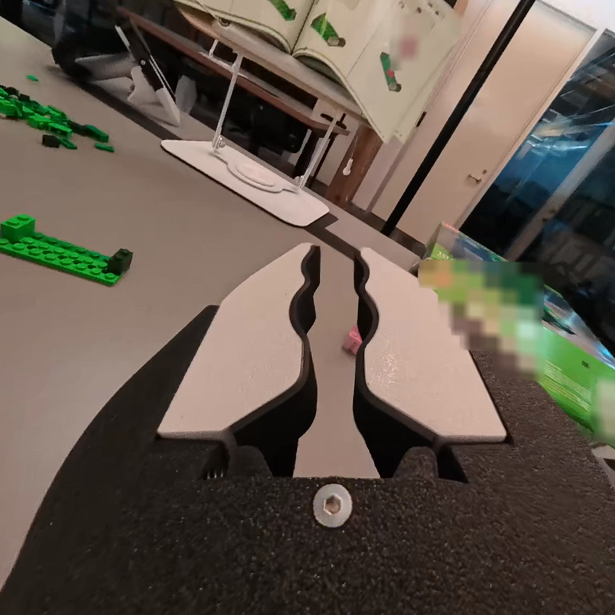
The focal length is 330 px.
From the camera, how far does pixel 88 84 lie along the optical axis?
508 millimetres

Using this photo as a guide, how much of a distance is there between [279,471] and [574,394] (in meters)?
0.24

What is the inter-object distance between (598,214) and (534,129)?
137.2 centimetres

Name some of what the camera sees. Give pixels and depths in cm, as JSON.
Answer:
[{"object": "white stand", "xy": [248, 174], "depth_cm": 47.4}]

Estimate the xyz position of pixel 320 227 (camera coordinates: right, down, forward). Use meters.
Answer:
(0.022, -0.117, 0.471)

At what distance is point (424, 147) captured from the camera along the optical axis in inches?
130.32

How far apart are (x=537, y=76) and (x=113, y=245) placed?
3.97 metres

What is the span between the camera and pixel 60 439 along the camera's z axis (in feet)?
0.48

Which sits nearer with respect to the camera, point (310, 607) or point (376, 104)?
point (310, 607)

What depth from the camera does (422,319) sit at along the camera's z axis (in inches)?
3.46

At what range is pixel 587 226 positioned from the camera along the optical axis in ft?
11.50

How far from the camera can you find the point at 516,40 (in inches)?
104.54

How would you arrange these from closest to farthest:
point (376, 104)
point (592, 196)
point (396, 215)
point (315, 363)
point (315, 363) < point (376, 104) < point (396, 215) < point (592, 196)

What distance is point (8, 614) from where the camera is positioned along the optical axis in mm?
50

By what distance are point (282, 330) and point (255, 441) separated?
0.03m

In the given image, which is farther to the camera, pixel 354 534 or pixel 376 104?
pixel 376 104

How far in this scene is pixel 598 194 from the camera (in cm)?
340.2

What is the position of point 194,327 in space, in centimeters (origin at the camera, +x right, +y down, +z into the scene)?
(-2.9, 0.4, 9.0)
